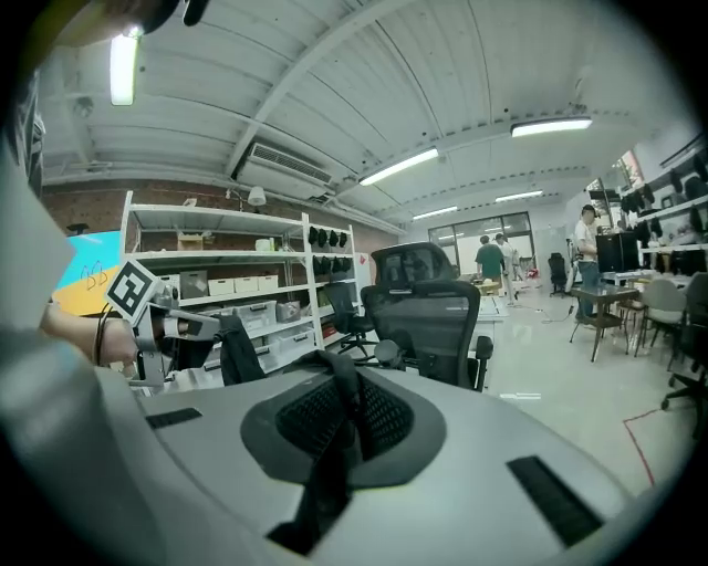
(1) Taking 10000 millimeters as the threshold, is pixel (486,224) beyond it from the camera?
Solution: No
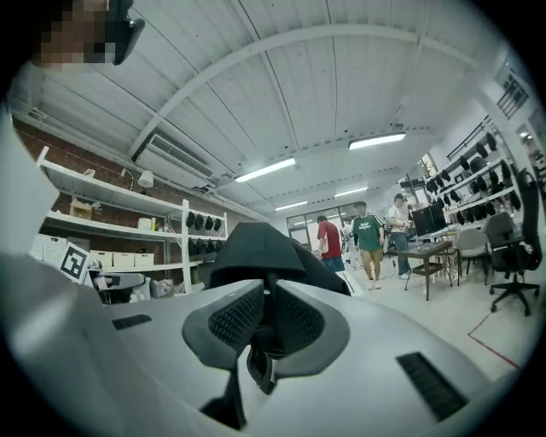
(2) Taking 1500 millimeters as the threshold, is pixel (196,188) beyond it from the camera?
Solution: Yes
